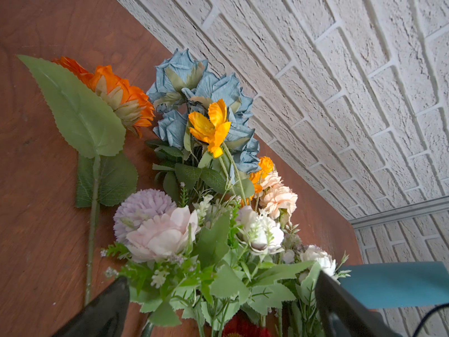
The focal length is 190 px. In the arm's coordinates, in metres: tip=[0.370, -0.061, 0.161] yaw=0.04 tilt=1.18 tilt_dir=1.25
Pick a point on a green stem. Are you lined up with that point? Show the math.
Green stem: pixel (94, 211)
Going straight down, the gripper lands at: (169, 292)
Gap right in the picture ≈ -0.051 m
Gap up in the picture ≈ 0.067 m
Picture right, in the arm's axes = (cos(yaw), sin(yaw)) = (cos(0.04), sin(0.04)) = (0.999, 0.040)
Picture up, in the arm's axes = (-sin(yaw), cos(yaw)) = (-0.040, 0.999)
Move = gap right × picture right + gap up × picture up = -0.051 × (0.999, 0.040) + 0.067 × (-0.040, 0.999) = (-0.054, 0.065) m
Goal = tip + move = (0.370, -0.061) + (-0.054, 0.065) = (0.316, 0.004) m
Distance to move = √((-0.054)² + 0.065²) = 0.085 m
Lined up (within 0.02 m)? 0.085 ≥ 0.02, so no
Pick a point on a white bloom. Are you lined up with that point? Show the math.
White bloom: pixel (262, 234)
Going straight down, the gripper lands at: (169, 292)
Gap right in the picture ≈ 0.079 m
Gap up in the picture ≈ 0.047 m
Picture right, in the arm's axes = (cos(yaw), sin(yaw)) = (cos(0.04), sin(0.04)) = (0.999, 0.040)
Picture up, in the arm's axes = (-sin(yaw), cos(yaw)) = (-0.040, 0.999)
Move = gap right × picture right + gap up × picture up = 0.079 × (0.999, 0.040) + 0.047 × (-0.040, 0.999) = (0.077, 0.050) m
Goal = tip + move = (0.370, -0.061) + (0.077, 0.050) = (0.447, -0.011) m
Distance to move = √(0.077² + 0.050²) = 0.092 m
Lined up (within 0.02 m)? 0.092 ≥ 0.02, so no
